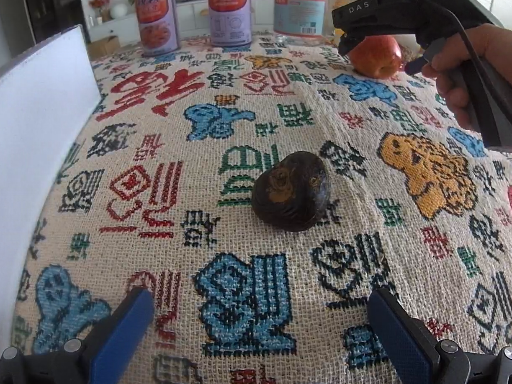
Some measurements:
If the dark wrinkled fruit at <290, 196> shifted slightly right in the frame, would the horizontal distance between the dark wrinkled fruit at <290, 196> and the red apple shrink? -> Yes.
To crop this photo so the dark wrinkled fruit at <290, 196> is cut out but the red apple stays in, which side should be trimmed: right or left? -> Left.
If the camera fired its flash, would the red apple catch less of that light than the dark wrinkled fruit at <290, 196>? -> Yes.
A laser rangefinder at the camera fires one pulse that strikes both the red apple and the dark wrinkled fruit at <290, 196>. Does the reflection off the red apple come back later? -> Yes.
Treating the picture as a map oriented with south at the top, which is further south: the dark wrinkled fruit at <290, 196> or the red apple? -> The red apple.
